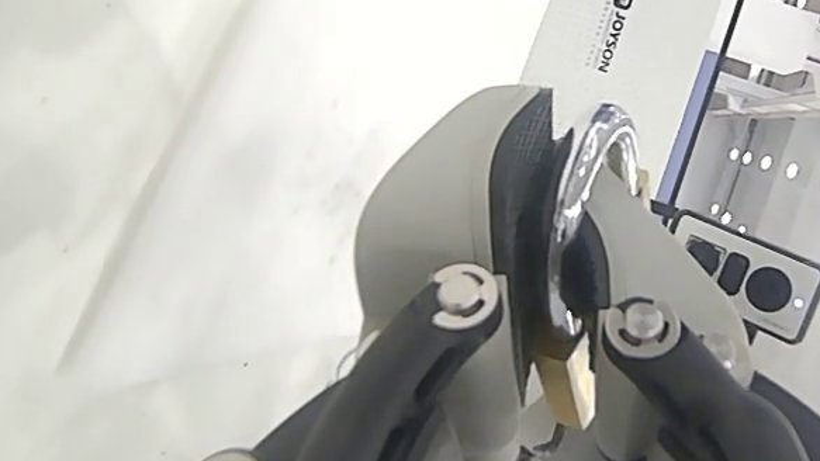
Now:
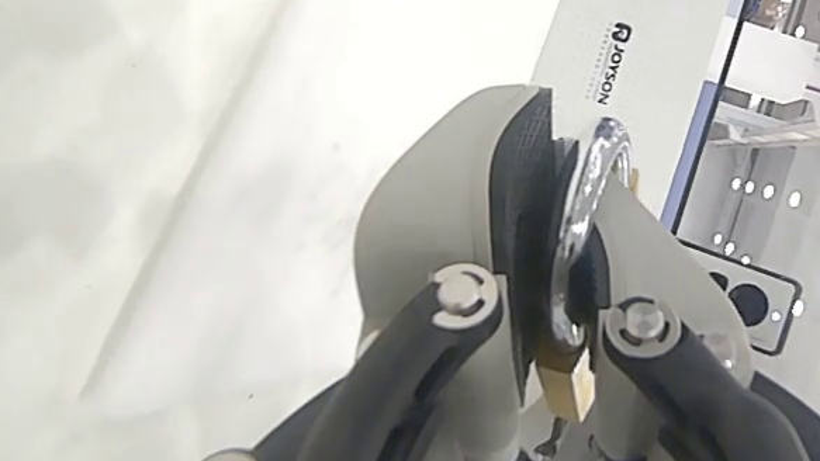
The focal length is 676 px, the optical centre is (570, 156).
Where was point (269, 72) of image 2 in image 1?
[257, 30]
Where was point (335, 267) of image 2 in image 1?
[333, 232]
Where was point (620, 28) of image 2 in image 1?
out of view
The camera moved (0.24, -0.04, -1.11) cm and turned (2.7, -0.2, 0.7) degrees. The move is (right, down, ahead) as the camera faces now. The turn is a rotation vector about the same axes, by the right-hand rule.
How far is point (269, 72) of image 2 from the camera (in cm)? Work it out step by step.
Same point in image 1: (257, 30)
Lens distortion: small
Corrected for the turn = (257, 30) rotated by (-2.7, 0.2, -0.7) degrees = (261, 67)
Parallax in x = 261 - 269 = -8 px, too small to triangulate
Depth ≈ 20.5 cm
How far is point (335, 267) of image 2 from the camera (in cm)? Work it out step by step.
Same point in image 1: (333, 232)
Lens distortion: small
Corrected for the turn = (333, 232) rotated by (-2.7, 0.2, -0.7) degrees = (335, 267)
Parallax in x = 335 - 335 = 0 px, too small to triangulate
Depth ≈ 32.6 cm
